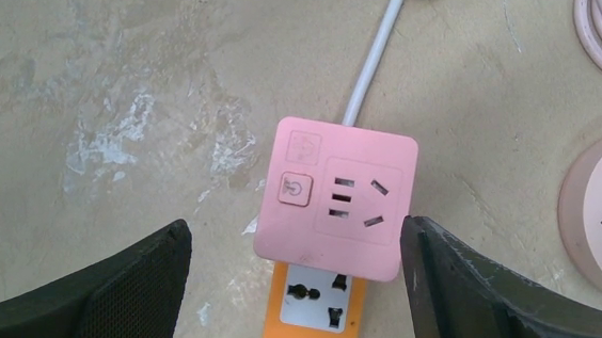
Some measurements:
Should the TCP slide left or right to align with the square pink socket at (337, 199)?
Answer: Right.
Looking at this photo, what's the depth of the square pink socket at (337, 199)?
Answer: The square pink socket at (337, 199) sits about 18.3 cm away.
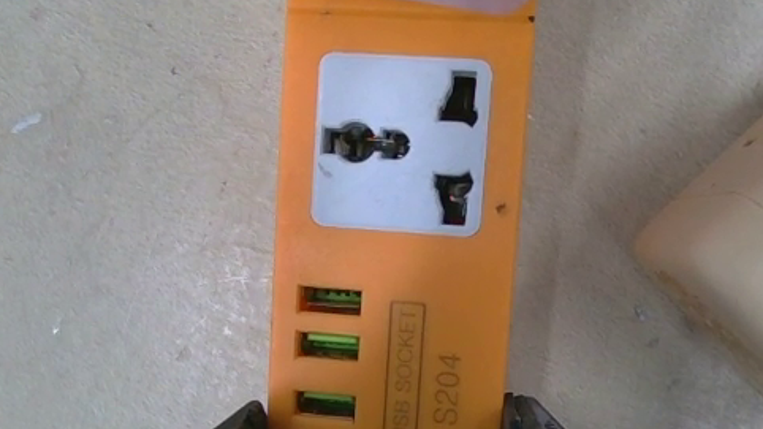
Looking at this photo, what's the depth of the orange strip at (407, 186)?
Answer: The orange strip sits about 13.2 cm away.
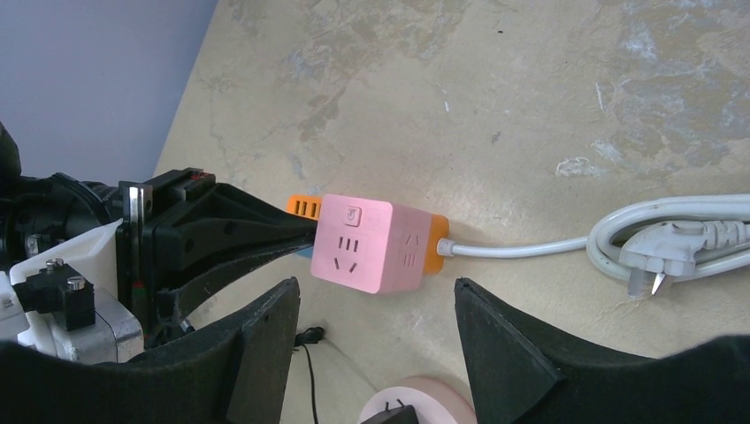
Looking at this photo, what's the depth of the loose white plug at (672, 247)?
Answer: The loose white plug at (672, 247) sits about 20.1 cm away.
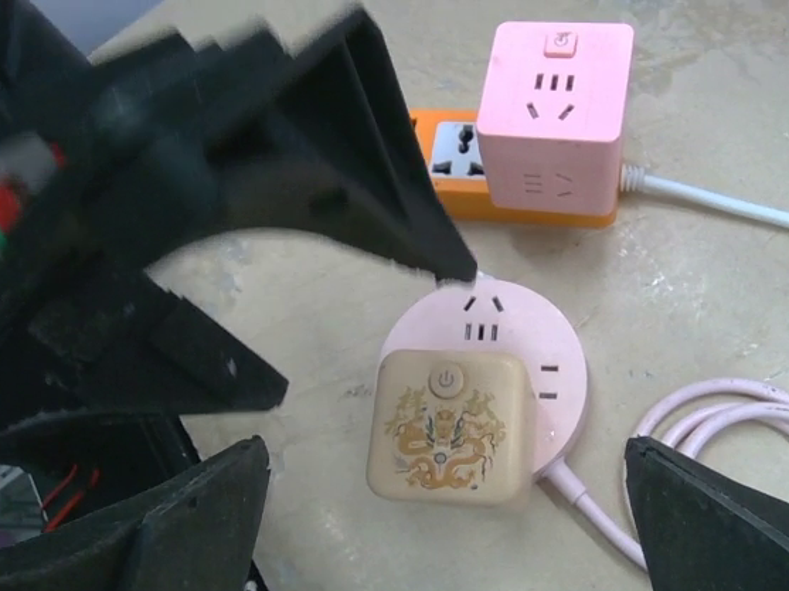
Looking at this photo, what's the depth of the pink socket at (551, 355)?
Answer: The pink socket at (551, 355) sits about 28.4 cm away.
